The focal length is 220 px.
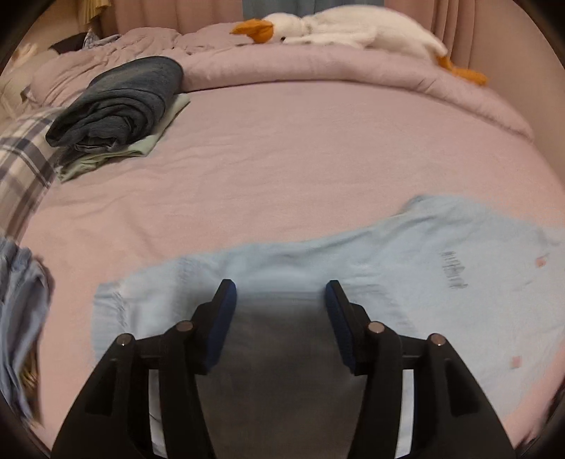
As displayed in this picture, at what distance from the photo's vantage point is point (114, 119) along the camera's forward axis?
17.9 cm

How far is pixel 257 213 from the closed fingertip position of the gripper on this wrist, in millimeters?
64

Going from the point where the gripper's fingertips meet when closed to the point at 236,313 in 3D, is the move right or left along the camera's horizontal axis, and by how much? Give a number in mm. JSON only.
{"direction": "left", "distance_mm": 27}

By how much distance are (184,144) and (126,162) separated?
85 mm

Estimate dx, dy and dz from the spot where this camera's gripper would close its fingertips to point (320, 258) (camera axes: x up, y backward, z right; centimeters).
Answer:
(1.6, -0.4, 2.4)

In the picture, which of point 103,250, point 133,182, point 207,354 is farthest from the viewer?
point 133,182

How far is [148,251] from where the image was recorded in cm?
14.8

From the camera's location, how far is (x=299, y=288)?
0.123 meters

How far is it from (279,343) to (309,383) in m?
0.028

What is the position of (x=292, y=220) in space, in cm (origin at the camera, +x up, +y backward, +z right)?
(0.7, -16.3, 0.7)

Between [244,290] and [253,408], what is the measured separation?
71mm

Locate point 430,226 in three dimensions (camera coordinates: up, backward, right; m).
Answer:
(0.003, -0.143, 0.118)

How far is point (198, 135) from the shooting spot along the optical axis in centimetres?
24.3

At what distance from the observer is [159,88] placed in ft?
0.707

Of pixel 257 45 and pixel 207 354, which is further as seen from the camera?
pixel 257 45

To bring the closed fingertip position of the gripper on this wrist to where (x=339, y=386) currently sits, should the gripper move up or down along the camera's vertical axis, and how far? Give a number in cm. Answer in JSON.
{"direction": "down", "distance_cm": 4.8}

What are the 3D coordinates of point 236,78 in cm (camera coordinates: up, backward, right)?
(28.7, -33.0, -8.7)

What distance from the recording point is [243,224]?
0.529 feet

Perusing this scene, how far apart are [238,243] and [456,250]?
0.567ft

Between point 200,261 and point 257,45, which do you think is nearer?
point 200,261

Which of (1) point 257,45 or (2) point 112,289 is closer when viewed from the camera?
(2) point 112,289

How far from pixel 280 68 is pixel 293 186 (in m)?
0.302

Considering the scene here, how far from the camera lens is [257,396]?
0.088m

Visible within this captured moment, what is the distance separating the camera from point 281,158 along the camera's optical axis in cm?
20.8

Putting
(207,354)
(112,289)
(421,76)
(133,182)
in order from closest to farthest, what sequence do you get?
(207,354)
(112,289)
(133,182)
(421,76)

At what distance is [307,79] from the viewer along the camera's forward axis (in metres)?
0.348

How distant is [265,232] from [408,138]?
23.6cm
